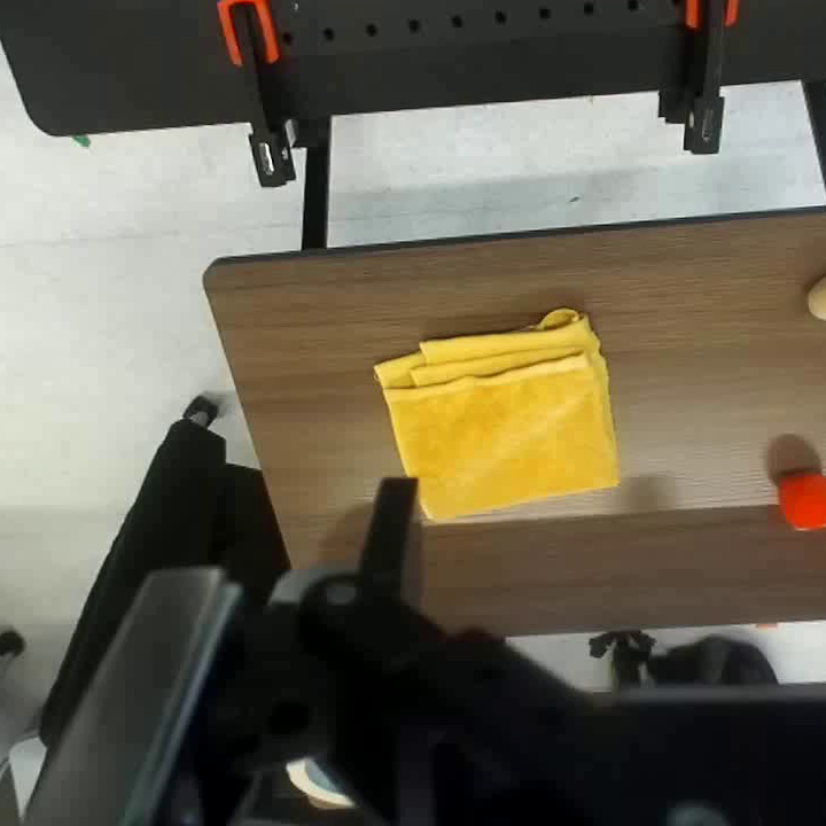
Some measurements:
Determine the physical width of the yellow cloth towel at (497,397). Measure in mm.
Around 186 mm, I'd say.
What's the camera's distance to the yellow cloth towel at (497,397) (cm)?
Maybe 69.9 cm.
